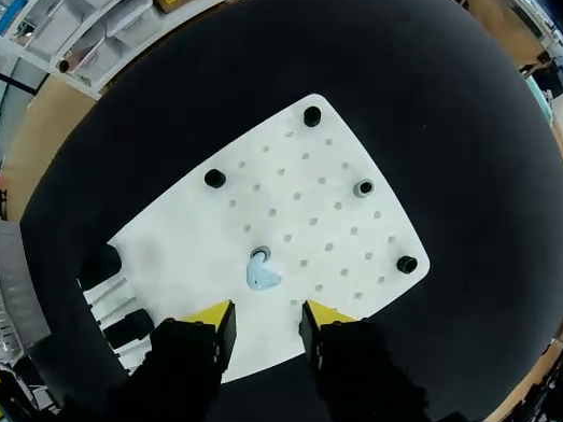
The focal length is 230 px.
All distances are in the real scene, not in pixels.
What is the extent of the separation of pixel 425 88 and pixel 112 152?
307 mm

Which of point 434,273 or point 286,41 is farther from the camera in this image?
point 286,41

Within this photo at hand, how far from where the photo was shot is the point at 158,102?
0.581 feet

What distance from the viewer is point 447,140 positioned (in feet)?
0.493

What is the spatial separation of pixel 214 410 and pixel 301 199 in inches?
8.44

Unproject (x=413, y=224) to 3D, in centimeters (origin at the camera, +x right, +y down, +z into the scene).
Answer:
(9.8, 0.9, 14.9)

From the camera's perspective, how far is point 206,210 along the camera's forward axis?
156 millimetres

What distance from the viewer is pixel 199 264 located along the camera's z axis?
15.3 cm

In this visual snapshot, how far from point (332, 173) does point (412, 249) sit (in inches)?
3.12

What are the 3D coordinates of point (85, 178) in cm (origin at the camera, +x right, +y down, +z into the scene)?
(-21.6, -4.0, 18.1)

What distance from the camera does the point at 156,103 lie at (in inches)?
6.98

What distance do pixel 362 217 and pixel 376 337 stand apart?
0.086 metres

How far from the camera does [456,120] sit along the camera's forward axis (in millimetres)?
150

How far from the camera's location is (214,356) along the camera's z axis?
0.217 feet

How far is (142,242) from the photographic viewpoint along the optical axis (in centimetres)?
15.9

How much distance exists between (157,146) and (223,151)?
0.225 ft

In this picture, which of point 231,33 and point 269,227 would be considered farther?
point 231,33

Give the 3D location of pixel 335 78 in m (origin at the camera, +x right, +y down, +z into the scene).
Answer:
(0.045, -0.111, 0.163)

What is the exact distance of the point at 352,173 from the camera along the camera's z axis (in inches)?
5.86

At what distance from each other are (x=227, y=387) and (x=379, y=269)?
160 millimetres
